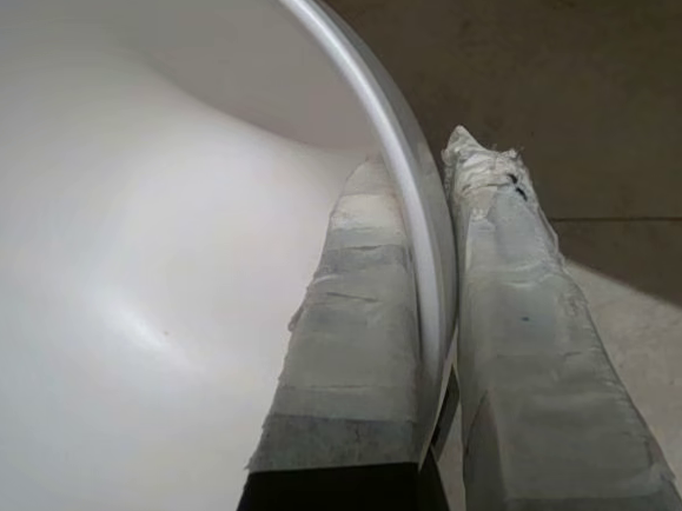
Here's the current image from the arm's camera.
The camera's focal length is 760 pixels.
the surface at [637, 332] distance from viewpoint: 61.4 cm
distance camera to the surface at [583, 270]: 62.2 cm
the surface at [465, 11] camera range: 62.7 cm
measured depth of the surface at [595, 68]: 60.3 cm
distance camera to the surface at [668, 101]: 59.0 cm
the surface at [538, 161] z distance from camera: 62.1 cm
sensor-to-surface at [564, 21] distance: 60.6 cm
